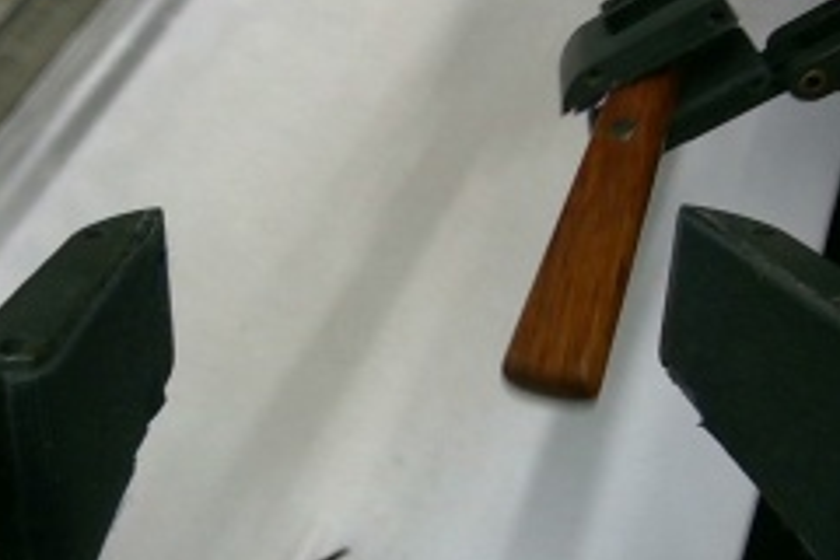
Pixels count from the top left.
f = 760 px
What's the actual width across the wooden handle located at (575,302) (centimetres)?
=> 1.5 cm
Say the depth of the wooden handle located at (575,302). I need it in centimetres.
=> 13.9 cm
